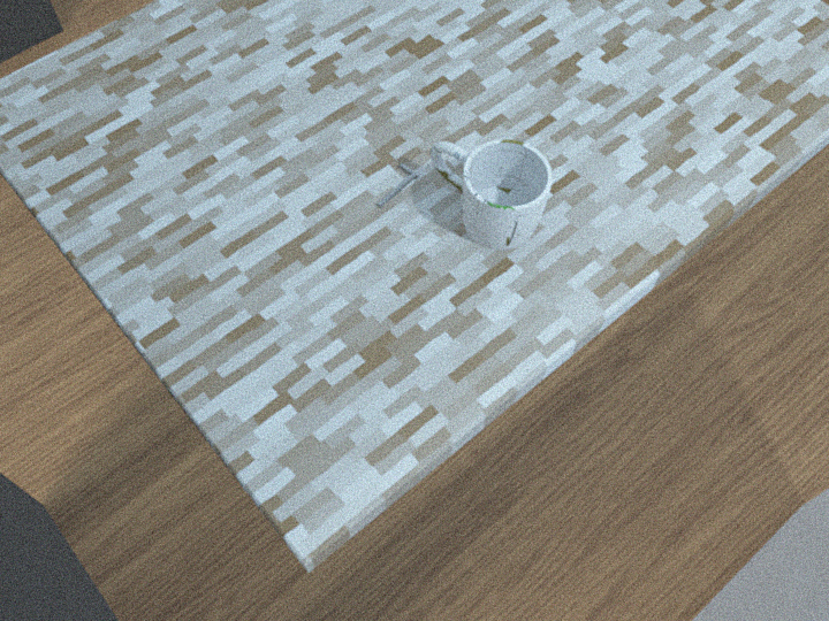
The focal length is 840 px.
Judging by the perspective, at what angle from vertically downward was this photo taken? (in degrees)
29 degrees
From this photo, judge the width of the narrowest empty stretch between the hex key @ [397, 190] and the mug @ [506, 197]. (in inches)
0.9in
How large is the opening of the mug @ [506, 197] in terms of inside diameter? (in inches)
2.6in
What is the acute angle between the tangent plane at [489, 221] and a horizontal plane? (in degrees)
89 degrees
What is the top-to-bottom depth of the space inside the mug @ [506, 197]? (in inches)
2.3in
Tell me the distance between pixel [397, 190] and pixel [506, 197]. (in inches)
3.9in
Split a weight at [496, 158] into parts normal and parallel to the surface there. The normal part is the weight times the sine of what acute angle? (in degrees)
1 degree
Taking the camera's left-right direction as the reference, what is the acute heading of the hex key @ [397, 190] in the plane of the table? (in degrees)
48 degrees
